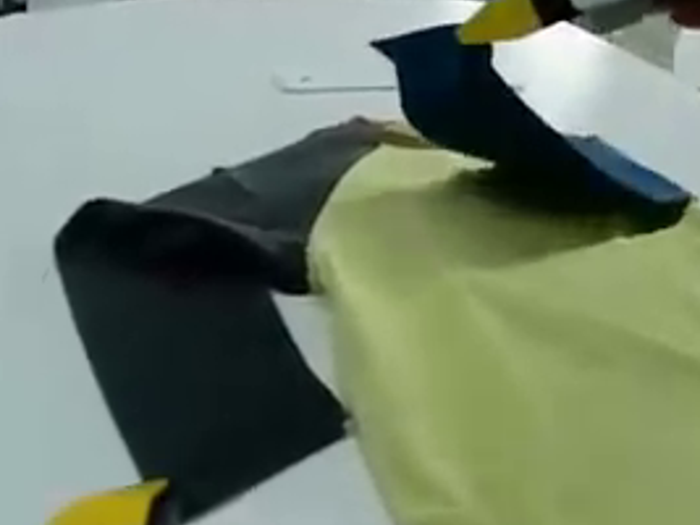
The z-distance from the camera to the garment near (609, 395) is 239 mm.
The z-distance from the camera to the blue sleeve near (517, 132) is 329 mm.
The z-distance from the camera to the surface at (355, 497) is 198 mm.
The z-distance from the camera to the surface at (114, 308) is 272 mm.
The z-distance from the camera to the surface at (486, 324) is 275 mm.
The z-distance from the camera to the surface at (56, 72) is 577 mm.
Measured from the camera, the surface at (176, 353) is 251 mm away.
